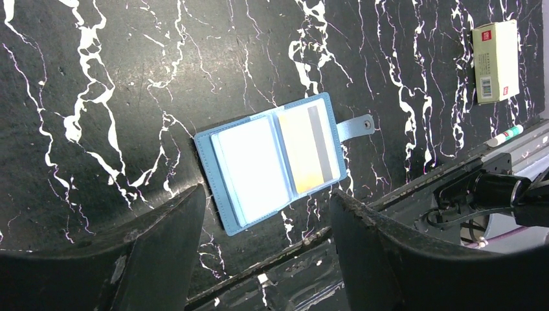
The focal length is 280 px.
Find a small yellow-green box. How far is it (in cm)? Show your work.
Location: (495, 61)
Edges: (493, 23), (499, 101)
Size in pixels = √((499 − 493)² + (101 − 23)²) = 78 px
Physical size ≈ 11.2 cm
Distance from the camera = focal length × physical size / size in pixels = 280 × 11.2 / 78 = 40.2 cm
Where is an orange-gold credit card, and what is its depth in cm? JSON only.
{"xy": [305, 153], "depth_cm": 29.9}
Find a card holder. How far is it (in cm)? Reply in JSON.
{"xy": [278, 161], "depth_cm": 28.6}
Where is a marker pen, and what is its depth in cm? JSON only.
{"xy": [504, 136], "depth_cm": 49.1}
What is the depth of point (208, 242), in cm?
27.6
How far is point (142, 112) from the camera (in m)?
0.238
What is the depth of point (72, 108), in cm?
21.6
